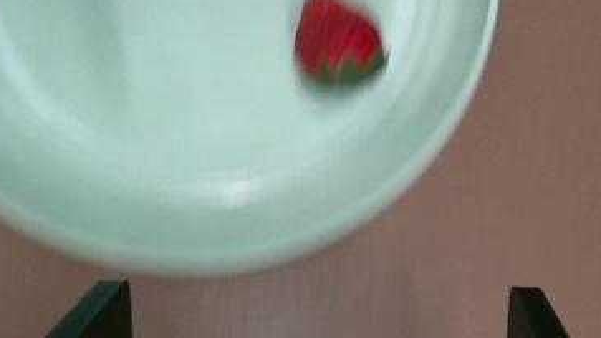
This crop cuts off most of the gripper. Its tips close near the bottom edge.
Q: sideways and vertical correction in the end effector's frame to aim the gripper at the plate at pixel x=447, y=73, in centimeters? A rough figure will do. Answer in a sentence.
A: Move the gripper 4 cm to the right and 6 cm up.
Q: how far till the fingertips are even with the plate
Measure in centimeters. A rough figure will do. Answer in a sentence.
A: In the gripper's forward direction, the gap from the tips to the plate measures 7 cm.
